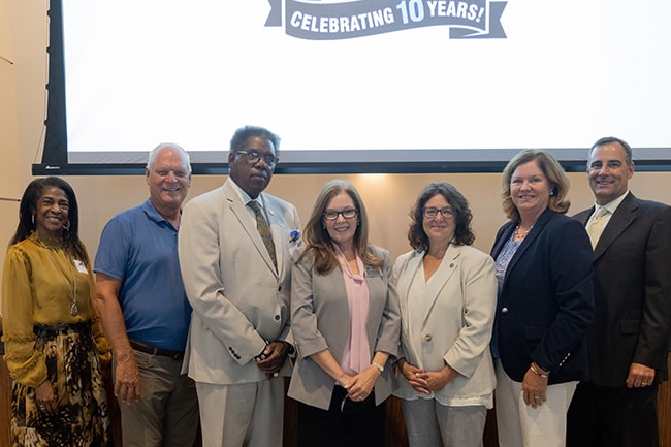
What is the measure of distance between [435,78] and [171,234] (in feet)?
6.12

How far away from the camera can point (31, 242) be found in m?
2.02

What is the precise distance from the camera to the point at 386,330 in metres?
1.82

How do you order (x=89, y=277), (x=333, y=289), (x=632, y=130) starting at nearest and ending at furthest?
(x=333, y=289) < (x=89, y=277) < (x=632, y=130)

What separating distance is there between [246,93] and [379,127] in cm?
88

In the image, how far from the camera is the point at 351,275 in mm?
1826

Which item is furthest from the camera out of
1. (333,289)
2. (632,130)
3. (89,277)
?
(632,130)

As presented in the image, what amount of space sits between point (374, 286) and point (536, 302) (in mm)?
658

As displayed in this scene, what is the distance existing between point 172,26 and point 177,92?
1.34 ft

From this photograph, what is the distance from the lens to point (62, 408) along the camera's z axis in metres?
1.98

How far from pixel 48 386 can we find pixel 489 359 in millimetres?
1934

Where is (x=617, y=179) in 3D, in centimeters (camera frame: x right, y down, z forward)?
(131, -21, 203)

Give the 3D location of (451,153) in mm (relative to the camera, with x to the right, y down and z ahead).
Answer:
(749, -452, 2829)

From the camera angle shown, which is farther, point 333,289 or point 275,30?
point 275,30

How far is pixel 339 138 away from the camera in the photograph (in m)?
2.84

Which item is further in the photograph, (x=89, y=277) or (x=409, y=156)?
(x=409, y=156)

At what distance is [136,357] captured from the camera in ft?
6.54

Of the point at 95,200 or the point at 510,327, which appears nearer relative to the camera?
the point at 510,327

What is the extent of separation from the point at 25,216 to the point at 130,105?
1072mm

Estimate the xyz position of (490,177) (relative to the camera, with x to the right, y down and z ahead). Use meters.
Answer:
(1.05, -0.31, 2.95)

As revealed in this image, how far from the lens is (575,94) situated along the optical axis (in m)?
2.78

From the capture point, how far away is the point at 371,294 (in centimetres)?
179

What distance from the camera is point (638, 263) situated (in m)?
1.92
